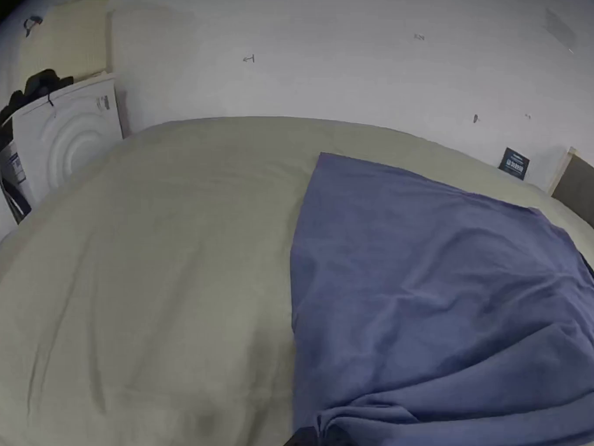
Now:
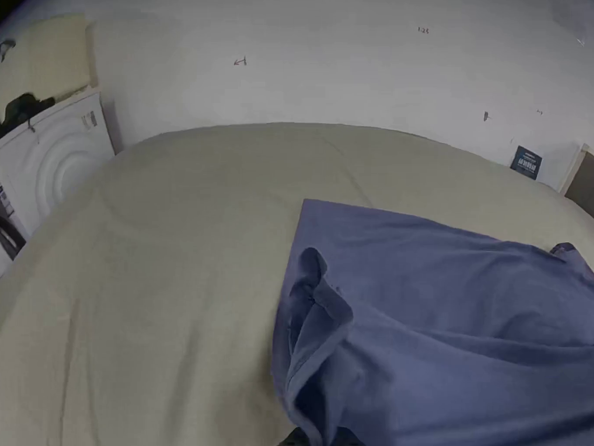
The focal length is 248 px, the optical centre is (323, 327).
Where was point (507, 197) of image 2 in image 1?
[491, 185]
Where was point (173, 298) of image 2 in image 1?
[185, 225]
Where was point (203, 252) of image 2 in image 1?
[214, 195]
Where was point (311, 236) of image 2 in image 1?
[309, 187]
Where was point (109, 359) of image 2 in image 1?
[117, 271]
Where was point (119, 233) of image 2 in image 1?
[134, 188]
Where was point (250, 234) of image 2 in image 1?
[256, 185]
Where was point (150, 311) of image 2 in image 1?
[162, 234]
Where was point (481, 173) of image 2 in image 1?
[467, 166]
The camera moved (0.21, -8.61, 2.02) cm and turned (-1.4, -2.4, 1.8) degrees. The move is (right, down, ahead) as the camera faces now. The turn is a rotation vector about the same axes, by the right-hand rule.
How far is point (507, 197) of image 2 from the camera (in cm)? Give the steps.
Match in image 1: (491, 185)
Lens distortion: too large to triangulate
Depth: about 45.4 cm
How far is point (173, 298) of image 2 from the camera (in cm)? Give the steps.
Match in image 1: (185, 225)
Lens distortion: too large to triangulate
Depth: about 21.6 cm
